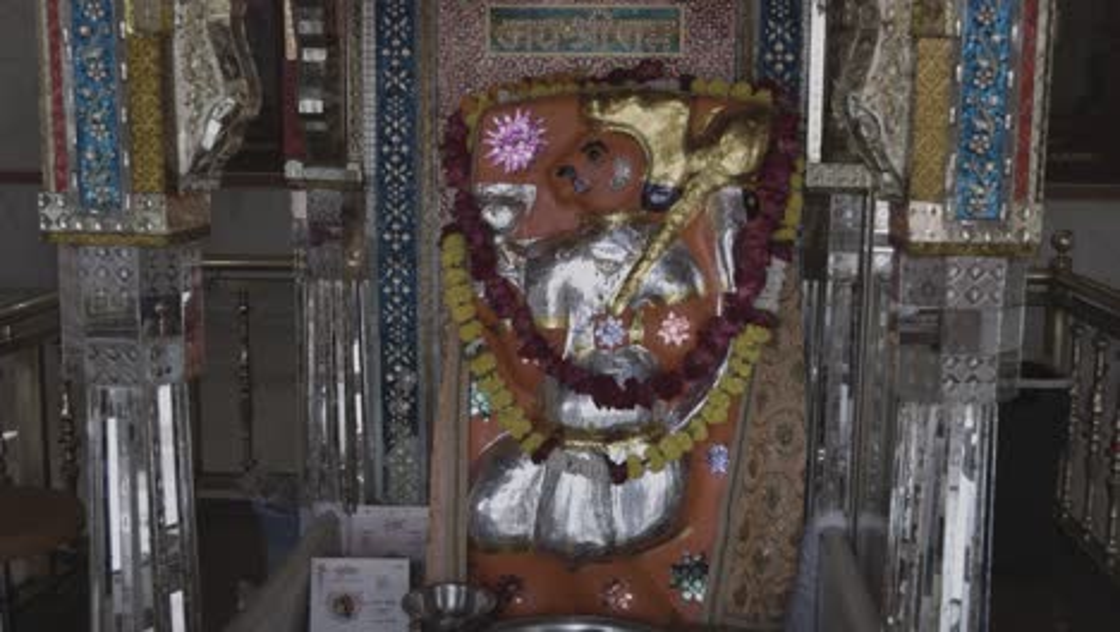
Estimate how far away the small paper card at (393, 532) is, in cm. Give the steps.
Endpoints: (347, 534), (427, 534)
Physical span ≈ 21.8 cm
Apparent span = 427 − 347 = 80 px
Focal length ≈ 1450 px
Distance = focal length × physical span / apparent span = 1450 × 21.8 / 80 = 395.1 cm
